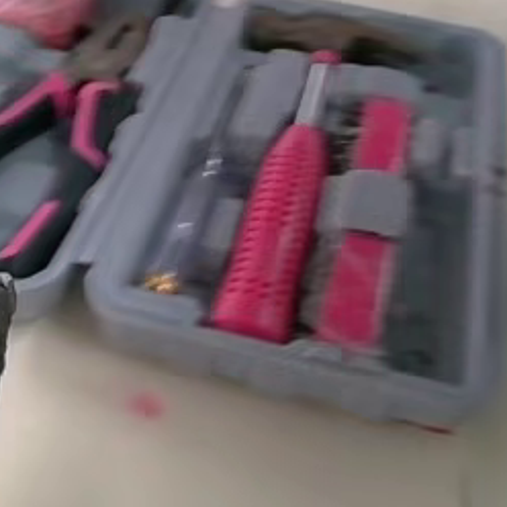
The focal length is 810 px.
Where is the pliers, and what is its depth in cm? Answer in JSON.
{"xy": [80, 99], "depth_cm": 29.6}
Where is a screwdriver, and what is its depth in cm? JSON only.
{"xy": [262, 279], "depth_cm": 23.4}
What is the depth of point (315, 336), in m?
0.224
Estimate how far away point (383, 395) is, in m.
0.210
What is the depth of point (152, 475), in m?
0.211
